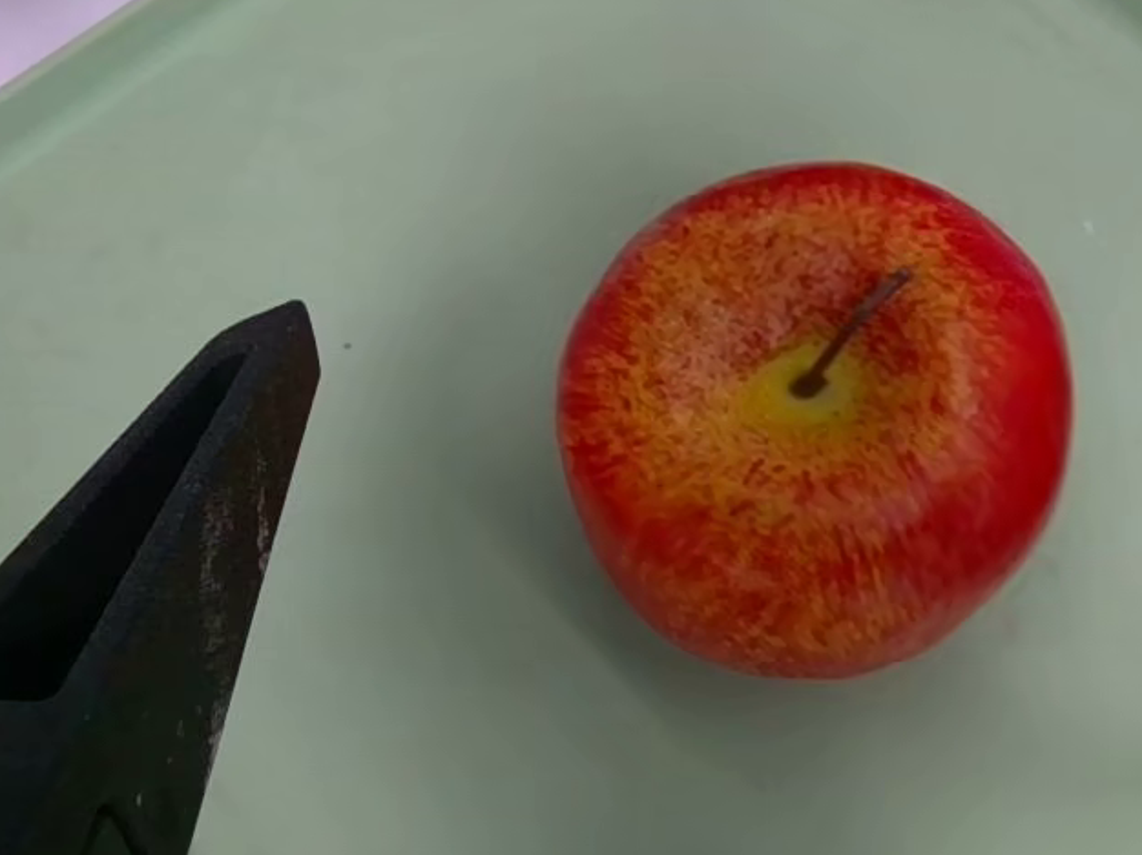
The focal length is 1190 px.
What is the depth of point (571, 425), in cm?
16.8
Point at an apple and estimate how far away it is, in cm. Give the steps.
Position in the image: (818, 372)
Edges: (813, 164), (813, 677)
Size in the image = 677 - 164 = 513 px
Physical size ≈ 7.3 cm
Depth = focal length * physical size / size in the image = 1190 * 7.3 / 513 = 16.9 cm
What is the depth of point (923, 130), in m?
0.258
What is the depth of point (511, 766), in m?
0.209
